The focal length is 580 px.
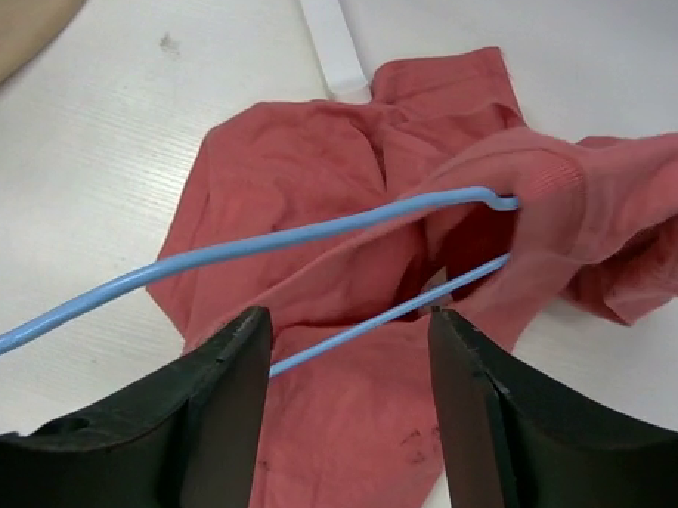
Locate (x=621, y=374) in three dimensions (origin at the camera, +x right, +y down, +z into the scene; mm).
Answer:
(201, 86, 412)

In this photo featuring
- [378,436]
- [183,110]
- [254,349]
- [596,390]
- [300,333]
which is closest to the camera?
[254,349]

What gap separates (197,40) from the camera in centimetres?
45.4

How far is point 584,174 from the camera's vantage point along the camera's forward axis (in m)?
0.213

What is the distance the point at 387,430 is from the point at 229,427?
0.283 m

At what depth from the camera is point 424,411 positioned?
1.229 feet

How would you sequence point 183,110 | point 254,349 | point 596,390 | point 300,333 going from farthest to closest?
point 183,110 > point 596,390 > point 300,333 > point 254,349

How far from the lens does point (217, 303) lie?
396mm

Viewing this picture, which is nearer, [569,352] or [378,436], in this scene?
[378,436]

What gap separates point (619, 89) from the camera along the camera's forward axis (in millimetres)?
448

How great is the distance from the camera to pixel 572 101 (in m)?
0.446

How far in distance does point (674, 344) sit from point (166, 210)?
383 millimetres

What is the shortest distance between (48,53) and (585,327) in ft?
1.501

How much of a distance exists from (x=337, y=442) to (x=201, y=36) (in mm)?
321

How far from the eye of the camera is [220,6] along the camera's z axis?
0.458 meters

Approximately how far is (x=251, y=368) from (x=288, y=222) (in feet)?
0.935

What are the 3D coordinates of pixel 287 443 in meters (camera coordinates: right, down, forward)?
(-0.032, 0.118, 0.365)

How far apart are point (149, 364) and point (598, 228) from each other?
12.22 inches

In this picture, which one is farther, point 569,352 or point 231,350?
point 569,352

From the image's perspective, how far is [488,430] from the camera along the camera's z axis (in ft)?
0.277

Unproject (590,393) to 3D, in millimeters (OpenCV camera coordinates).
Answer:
(178, 99, 410)

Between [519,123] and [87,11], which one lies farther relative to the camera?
[87,11]

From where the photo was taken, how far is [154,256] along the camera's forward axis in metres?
0.425
